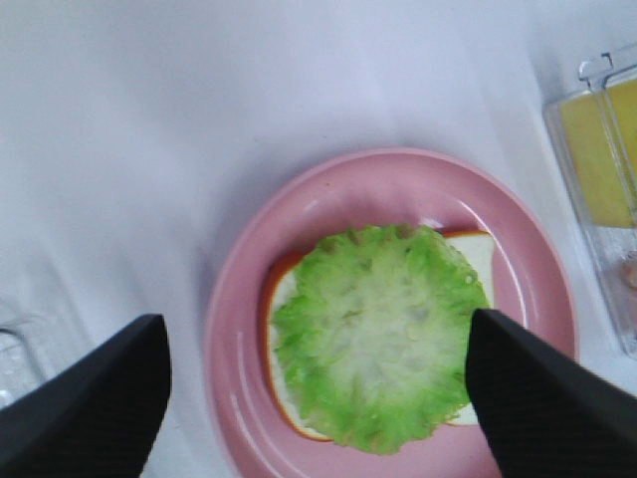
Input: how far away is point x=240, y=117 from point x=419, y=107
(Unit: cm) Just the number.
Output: 10.6
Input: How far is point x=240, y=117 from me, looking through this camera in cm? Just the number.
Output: 26.0
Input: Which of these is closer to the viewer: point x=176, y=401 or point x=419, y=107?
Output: point x=176, y=401
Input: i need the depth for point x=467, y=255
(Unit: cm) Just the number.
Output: 26.8
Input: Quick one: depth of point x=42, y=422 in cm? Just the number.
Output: 7.3
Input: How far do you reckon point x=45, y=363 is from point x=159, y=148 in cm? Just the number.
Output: 11.6
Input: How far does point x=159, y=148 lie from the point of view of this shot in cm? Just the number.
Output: 24.9
